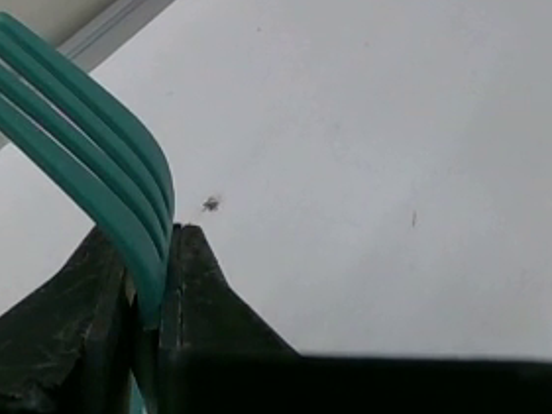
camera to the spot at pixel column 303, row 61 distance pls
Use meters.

I'd estimate 0.576 m.

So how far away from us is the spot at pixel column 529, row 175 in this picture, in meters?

It's about 0.530 m away.

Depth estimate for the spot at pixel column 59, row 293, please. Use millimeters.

About 102 mm from the camera.

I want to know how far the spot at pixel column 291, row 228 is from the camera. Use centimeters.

Estimated at 49.9 cm.

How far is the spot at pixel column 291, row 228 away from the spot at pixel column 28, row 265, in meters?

That's roughly 0.168 m.

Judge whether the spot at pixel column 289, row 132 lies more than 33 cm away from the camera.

Yes

